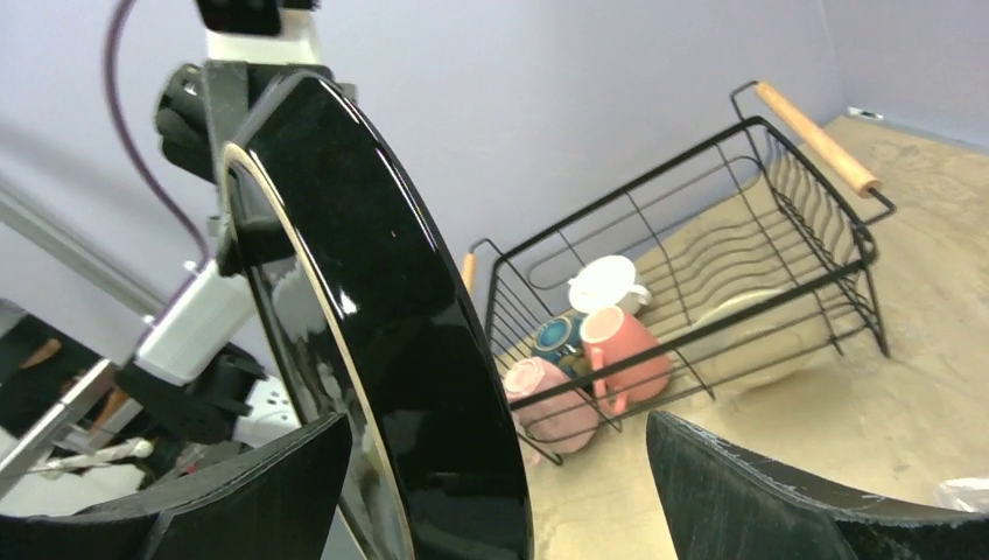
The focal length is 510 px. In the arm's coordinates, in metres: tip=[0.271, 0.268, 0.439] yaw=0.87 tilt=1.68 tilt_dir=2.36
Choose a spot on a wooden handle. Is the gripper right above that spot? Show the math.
Wooden handle: pixel (846, 166)
Where the gripper would land: (495, 411)
Gap right in the picture ≈ 0.222 m
Gap up in the picture ≈ 0.312 m
Picture right, in the arm's axes = (cos(yaw), sin(yaw)) = (cos(0.87), sin(0.87)) = (0.645, 0.764)
Picture up, in the arm's axes = (-sin(yaw), cos(yaw)) = (-0.764, 0.645)
Move = gap right × picture right + gap up × picture up = 0.222 × (0.645, 0.764) + 0.312 × (-0.764, 0.645) = (-0.095, 0.371) m
New position = tip + move = (0.271, 0.268) + (-0.095, 0.371) = (0.176, 0.639) m
Length of the move = √((-0.095)² + 0.371²) = 0.383 m
Lined up (within 0.02 m)? 0.383 ≥ 0.02, so no
